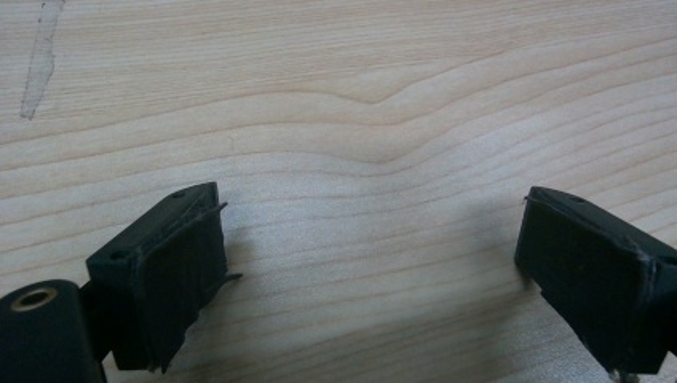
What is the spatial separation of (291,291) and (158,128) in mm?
73

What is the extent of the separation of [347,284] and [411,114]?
0.208 ft

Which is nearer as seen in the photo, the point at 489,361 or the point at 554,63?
the point at 489,361

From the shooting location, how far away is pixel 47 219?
0.344ft

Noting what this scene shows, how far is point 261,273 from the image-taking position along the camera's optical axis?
9.9 cm

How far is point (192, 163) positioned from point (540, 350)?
0.12m

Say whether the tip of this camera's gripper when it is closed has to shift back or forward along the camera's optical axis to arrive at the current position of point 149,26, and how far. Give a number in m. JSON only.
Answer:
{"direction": "forward", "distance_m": 0.025}

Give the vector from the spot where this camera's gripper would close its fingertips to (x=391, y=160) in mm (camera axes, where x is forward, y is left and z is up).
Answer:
(1, -8, 18)

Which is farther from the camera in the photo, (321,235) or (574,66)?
(574,66)

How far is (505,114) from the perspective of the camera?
0.12m

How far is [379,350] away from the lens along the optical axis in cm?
9.0

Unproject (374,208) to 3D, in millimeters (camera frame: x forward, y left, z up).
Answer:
(107, -11, -5)

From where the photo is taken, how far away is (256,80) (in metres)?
0.13

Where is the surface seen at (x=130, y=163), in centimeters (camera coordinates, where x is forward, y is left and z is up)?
(11.3, 6.9, 0.9)

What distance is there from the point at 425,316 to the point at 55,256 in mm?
108

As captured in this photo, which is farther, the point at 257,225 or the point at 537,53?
the point at 537,53

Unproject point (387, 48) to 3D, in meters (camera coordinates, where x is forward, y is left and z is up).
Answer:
(0.136, -0.019, 0.056)

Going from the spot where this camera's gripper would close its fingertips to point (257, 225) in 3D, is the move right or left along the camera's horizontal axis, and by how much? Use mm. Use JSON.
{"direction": "left", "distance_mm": 34}

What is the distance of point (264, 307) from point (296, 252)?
17 mm

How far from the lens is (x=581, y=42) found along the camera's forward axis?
13.9 cm

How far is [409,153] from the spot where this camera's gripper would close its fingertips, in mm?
24

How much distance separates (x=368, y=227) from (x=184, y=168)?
63mm

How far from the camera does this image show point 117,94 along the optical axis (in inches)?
4.90

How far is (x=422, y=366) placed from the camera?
8.9 cm

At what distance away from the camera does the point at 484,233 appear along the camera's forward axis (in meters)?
0.10
